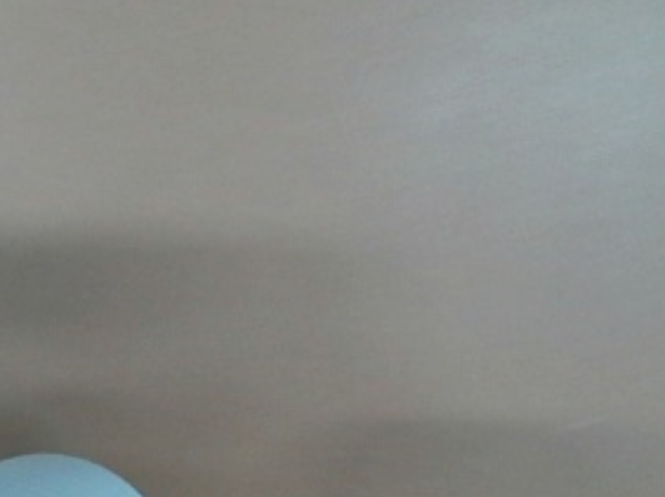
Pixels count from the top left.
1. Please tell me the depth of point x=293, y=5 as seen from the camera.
29.2 centimeters
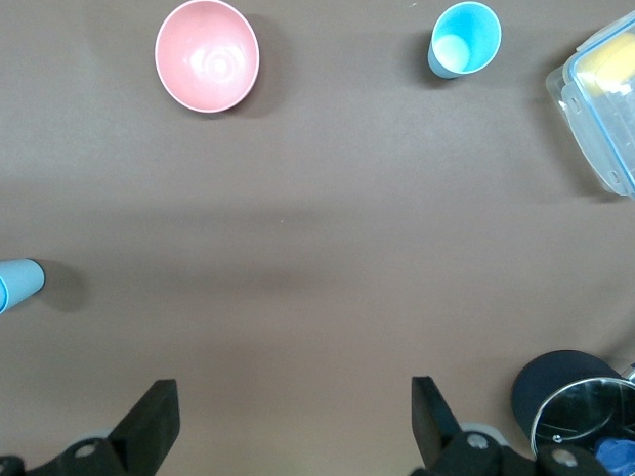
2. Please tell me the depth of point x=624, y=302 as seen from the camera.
56.2 centimeters
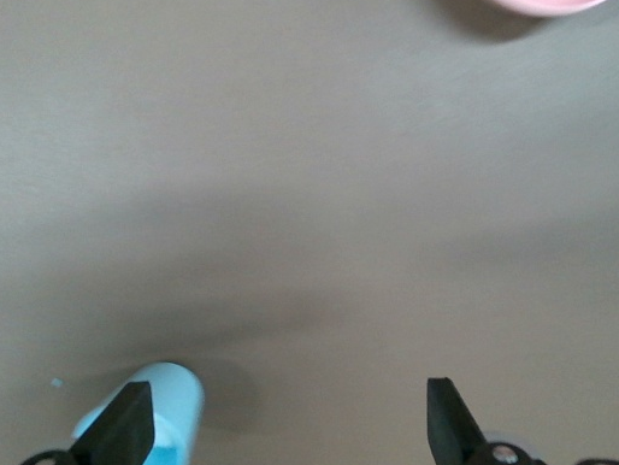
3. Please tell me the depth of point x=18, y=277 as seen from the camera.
38.3 centimeters
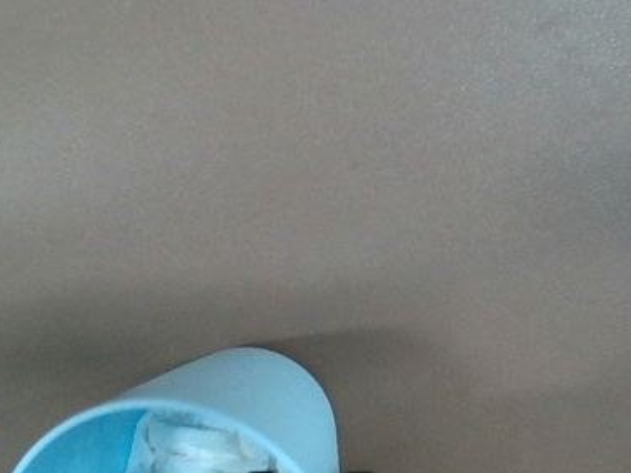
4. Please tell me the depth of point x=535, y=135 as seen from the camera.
19.2 centimeters
